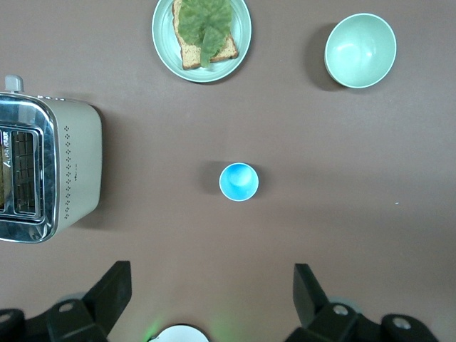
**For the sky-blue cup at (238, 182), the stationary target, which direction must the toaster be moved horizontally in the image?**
Right.

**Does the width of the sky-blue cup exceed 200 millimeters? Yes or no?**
No.

